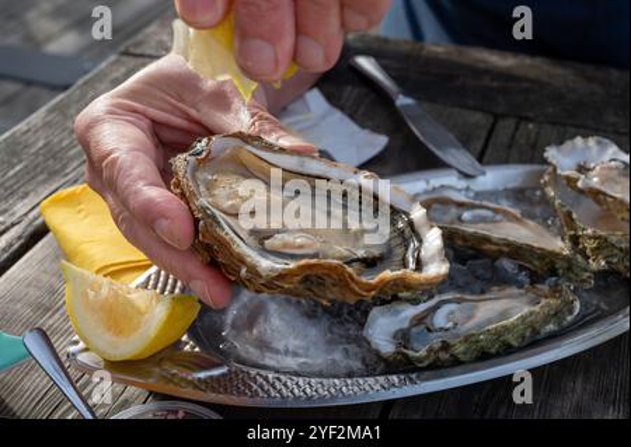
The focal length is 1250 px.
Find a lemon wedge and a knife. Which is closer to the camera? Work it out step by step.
Lemon wedge: pixel (124, 315), depth ≈ 59.6 cm
Knife: pixel (421, 119), depth ≈ 80.8 cm
Depths: 59.6 < 80.8
Closer: lemon wedge
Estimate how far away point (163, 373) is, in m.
0.58
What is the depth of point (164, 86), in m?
0.71
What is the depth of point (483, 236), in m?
0.64
